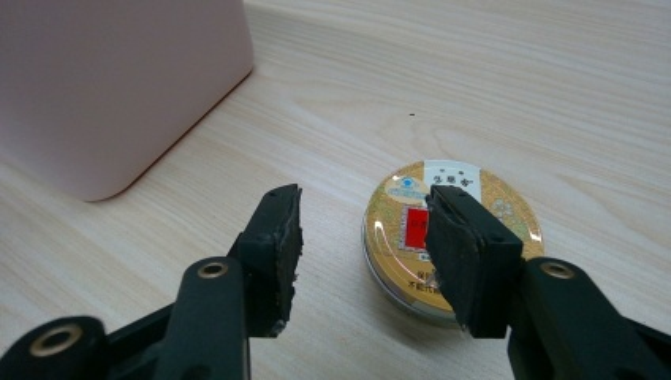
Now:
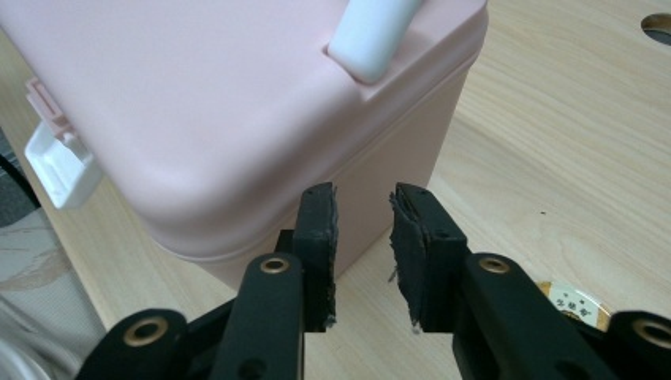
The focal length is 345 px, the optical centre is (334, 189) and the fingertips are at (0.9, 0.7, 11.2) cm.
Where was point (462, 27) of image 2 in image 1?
out of view
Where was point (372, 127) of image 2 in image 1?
out of view
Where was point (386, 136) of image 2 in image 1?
out of view
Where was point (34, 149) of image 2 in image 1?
out of view
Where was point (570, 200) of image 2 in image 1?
[437, 98]
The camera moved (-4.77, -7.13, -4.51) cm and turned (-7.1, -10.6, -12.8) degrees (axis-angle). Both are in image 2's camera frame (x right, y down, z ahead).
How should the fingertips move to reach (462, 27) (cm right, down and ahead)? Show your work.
Same point in image 1: out of view, so can't triangulate
Depth by eye ≈ 10.7 cm
Right of the camera = (x - centre x) · depth / focal length = (462 - 334) · 10.7 / 345 = 4.0 cm
Down from the camera = (y - centre y) · depth / focal length = (27 - 189) · 10.7 / 345 = -5.0 cm
Offset = (right, down, depth) - fingertips = (4.0, -5.0, 10.7) - (0.9, 0.7, 11.2) = (3.1, -5.7, -0.5) cm
Between the fingers? no
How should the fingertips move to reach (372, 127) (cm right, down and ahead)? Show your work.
Same point in image 1: out of view, so can't triangulate
Depth by eye ≈ 9.6 cm
Right of the camera = (x - centre x) · depth / focal length = (372 - 334) · 9.6 / 345 = 1.1 cm
Down from the camera = (y - centre y) · depth / focal length = (127 - 189) · 9.6 / 345 = -1.7 cm
Offset = (right, down, depth) - fingertips = (1.1, -1.7, 9.6) - (0.9, 0.7, 11.2) = (0.2, -2.4, -1.6) cm
Between the fingers? no
